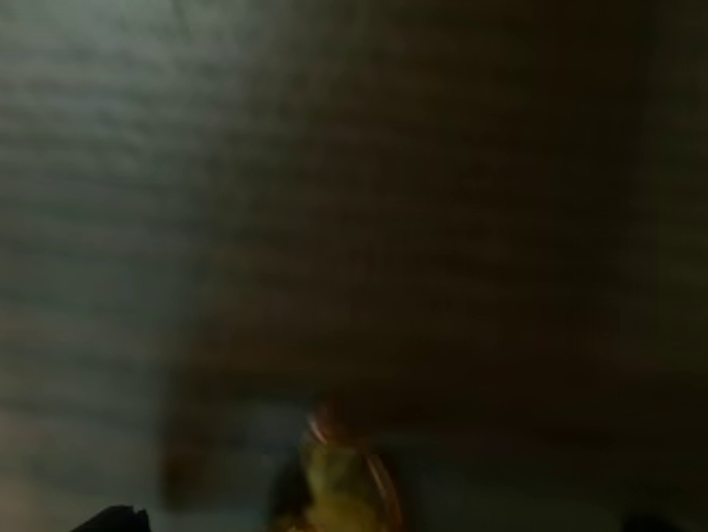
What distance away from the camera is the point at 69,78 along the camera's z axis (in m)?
0.085

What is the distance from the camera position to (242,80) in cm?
8.4

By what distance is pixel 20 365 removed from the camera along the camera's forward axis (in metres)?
0.096

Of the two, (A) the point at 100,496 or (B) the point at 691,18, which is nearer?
(B) the point at 691,18

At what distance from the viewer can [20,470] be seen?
0.332 feet

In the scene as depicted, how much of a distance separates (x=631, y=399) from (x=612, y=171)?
3.2 cm

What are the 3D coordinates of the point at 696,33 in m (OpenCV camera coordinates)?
(0.039, -0.027, 0.079)

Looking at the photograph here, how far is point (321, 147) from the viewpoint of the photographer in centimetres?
8.5

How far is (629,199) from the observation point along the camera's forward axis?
8.5cm

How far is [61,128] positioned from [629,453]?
0.086 meters

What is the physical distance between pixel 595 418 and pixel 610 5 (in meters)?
0.053

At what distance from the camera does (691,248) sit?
0.087m

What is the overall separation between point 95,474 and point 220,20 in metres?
0.065

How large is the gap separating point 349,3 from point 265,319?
40mm

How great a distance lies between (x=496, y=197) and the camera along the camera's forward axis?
8.6 cm

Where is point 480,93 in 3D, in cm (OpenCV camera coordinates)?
(1.5, -2.0, 8.3)

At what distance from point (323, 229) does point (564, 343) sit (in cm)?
3.5

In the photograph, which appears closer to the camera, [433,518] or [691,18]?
[691,18]

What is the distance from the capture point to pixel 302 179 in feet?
0.284

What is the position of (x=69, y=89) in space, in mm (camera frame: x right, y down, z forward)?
(-33, -21, 85)
